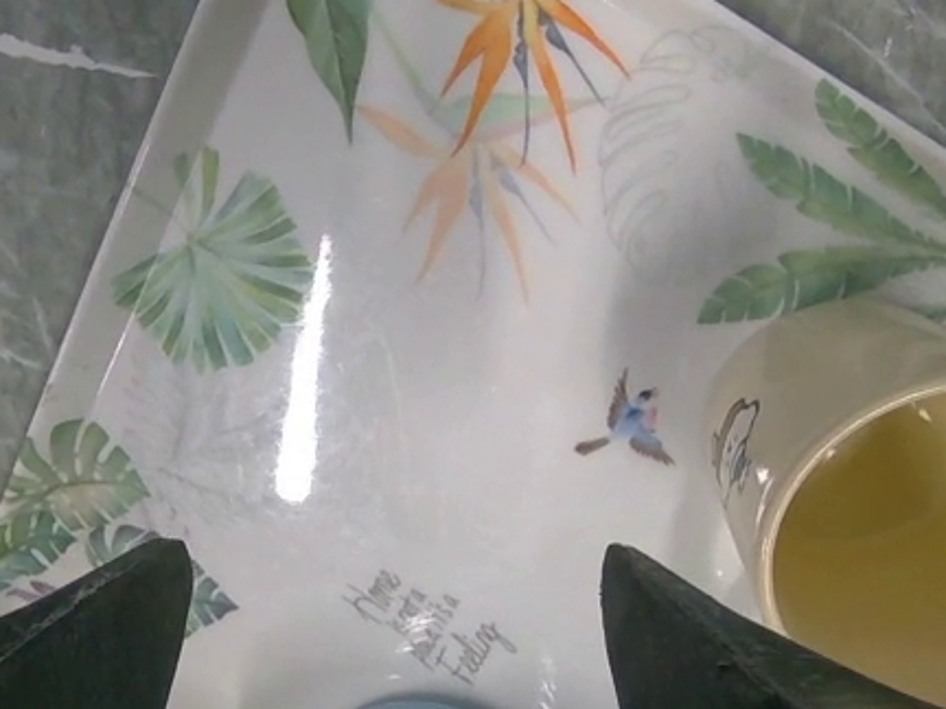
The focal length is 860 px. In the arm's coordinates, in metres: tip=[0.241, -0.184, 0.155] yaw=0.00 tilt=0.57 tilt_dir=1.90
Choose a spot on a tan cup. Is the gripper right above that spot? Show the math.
Tan cup: at (927, 489)
Where the gripper would land: (526, 381)
Offset right in the image ~ 0.119 m
Offset up in the image ~ -0.023 m
Image right, in the arm's axes = (cos(yaw), sin(yaw)) = (cos(0.00), sin(0.00)) = (1.000, 0.000)
Image up, in the arm's axes = (-sin(yaw), cos(yaw)) = (0.000, 1.000)
Move = offset right * image right + offset up * image up = 0.119 * (1.000, 0.000) + (-0.023) * (0.000, 1.000) = (0.119, -0.023) m
New position = tip + move = (0.241, -0.184) + (0.119, -0.023) = (0.360, -0.207) m
Length of the move = sqrt(0.119**2 + (-0.023)**2) = 0.121 m
Lined up (within 0.02 m)? 0.121 >= 0.02, so no
